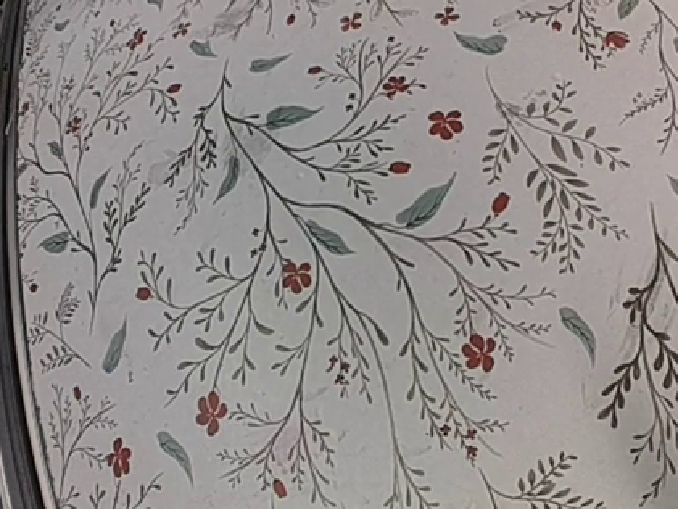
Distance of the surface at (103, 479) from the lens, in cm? 25.0 centimeters
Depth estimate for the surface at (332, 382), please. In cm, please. 22.1 centimeters
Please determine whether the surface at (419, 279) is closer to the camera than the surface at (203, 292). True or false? true
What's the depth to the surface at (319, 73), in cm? 28.1 centimeters
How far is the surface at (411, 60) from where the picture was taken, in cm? 26.1 centimeters
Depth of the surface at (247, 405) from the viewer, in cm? 23.3 centimeters
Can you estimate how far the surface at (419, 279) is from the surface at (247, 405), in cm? 9.3 centimeters
